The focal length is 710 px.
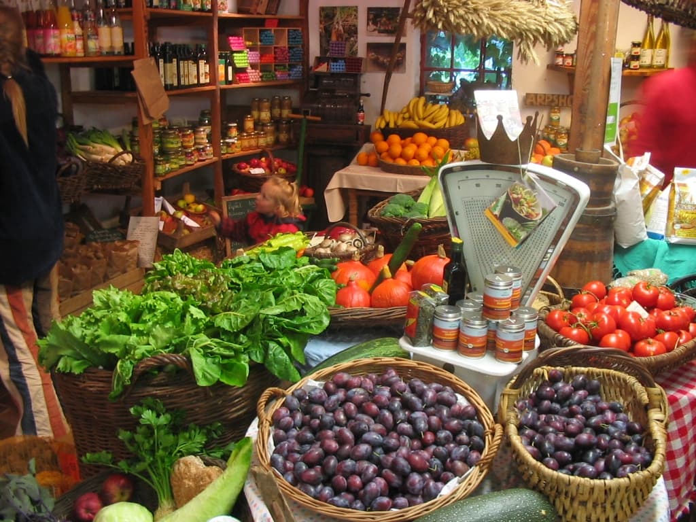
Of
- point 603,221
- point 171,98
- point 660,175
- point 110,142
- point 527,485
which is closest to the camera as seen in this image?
point 527,485

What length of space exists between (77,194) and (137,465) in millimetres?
2437

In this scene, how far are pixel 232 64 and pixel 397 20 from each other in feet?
5.70

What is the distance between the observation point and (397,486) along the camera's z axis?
1.52 metres

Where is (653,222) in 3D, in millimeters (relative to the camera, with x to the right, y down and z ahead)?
(1405, -177, 3268)

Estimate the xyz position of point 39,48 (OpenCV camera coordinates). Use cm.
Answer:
(-173, -119, 398)

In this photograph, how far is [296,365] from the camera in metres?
2.25

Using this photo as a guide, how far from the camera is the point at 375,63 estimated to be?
22.5ft

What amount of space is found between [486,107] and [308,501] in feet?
3.61

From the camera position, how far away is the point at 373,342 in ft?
7.05

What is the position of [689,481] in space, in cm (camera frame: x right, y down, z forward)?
(107, 69, 223)

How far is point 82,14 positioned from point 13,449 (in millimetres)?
2760

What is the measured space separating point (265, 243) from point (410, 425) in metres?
1.56

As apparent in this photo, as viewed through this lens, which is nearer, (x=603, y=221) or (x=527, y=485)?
(x=527, y=485)

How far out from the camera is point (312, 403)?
1727 millimetres

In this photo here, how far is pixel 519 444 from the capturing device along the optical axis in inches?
61.2

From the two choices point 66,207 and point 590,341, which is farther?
point 66,207

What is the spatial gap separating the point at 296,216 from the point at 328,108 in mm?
2816

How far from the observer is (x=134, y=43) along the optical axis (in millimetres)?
4410

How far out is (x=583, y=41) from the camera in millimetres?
2639

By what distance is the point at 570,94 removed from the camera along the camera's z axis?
21.2 ft

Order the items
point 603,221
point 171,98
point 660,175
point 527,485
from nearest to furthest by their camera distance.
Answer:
point 527,485 → point 603,221 → point 660,175 → point 171,98
